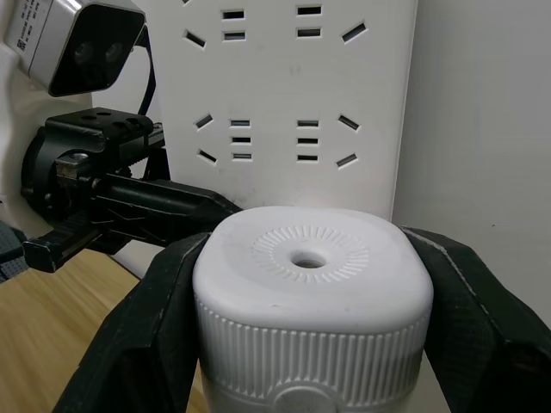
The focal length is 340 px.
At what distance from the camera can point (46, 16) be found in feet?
0.34

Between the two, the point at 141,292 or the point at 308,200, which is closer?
the point at 141,292

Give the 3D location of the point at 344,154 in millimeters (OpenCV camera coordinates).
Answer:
(22, -16, 109)

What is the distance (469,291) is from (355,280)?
0.02 meters

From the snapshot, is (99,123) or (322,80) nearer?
(322,80)

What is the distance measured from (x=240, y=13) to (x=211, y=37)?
11 millimetres

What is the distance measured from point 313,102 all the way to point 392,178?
3.6 cm

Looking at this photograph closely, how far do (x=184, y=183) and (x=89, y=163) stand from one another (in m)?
0.04

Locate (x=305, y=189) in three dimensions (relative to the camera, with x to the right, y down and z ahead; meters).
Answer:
(0.010, -0.005, 0.117)

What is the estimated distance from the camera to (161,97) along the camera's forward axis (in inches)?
4.50

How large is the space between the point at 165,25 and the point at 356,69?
0.06 meters

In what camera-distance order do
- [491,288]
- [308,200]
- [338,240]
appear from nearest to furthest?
[491,288] → [338,240] → [308,200]

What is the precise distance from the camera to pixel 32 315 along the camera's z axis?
44.4 cm

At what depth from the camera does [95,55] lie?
0.12 metres

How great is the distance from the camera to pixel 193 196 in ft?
0.39

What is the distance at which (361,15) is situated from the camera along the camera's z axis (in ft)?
0.30

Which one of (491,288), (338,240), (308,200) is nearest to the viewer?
(491,288)

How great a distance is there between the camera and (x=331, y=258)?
84 mm

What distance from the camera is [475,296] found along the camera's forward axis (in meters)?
0.06

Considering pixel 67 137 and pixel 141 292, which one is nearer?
pixel 141 292

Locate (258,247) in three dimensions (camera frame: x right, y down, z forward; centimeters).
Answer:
(-0.4, 1.1, 8.7)

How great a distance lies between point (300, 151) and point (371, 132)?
23 mm

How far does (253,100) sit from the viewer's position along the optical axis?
0.11 metres
